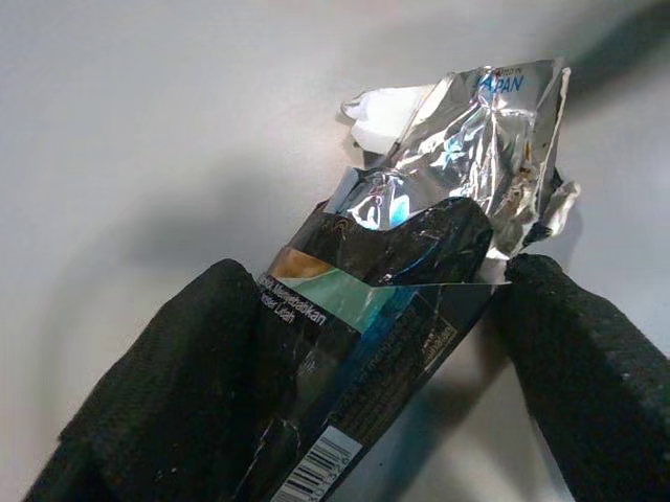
What's the distance to the point at (384, 33) from the camera position? 0.117 metres
How far would I have to move to get from the point at (384, 33) to the point at (241, 48) in a straight line? 0.042 metres
quick q: the point at (74, 317) under 0.069 metres from the cam? No
If I'm looking through this camera, how far away is the point at (156, 238)? 0.115 metres
Which lies at a shorter distance from the camera: the point at (241, 48) or the point at (423, 142)? The point at (423, 142)
